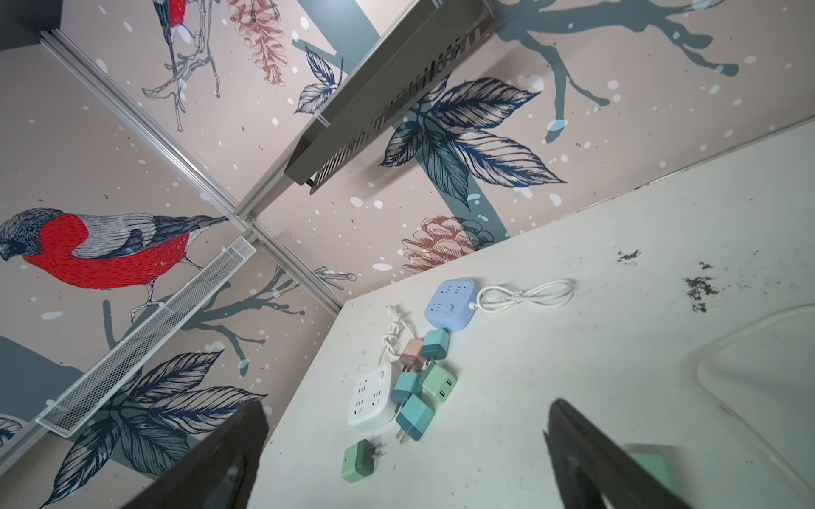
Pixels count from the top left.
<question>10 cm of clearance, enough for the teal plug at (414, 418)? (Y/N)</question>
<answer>Y</answer>
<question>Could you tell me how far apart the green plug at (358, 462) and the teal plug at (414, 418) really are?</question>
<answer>approx. 10.9 cm</answer>
